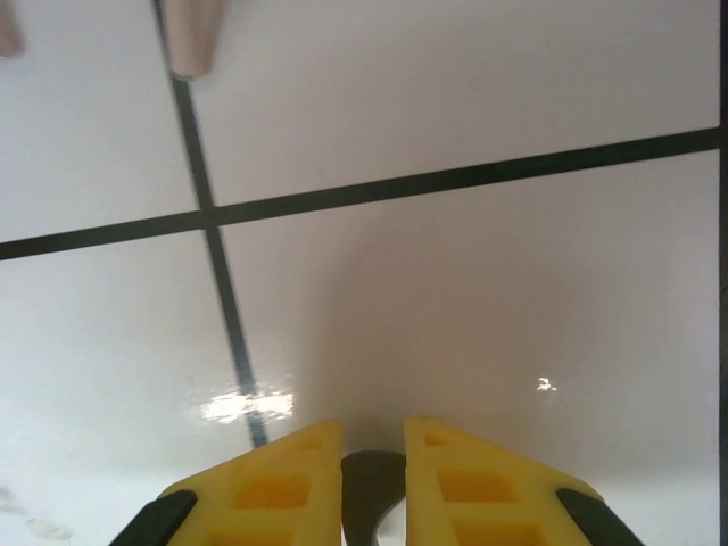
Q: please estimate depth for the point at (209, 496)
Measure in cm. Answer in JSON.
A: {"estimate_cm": 6.3}
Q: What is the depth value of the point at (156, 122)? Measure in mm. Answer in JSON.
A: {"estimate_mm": 90}
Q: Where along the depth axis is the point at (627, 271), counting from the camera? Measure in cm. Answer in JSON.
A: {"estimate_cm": 8.6}
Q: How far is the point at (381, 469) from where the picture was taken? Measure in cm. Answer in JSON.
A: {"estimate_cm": 9.5}
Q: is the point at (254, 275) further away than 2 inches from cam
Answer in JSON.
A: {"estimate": true}
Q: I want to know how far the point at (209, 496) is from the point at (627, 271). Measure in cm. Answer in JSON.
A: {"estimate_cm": 8.3}
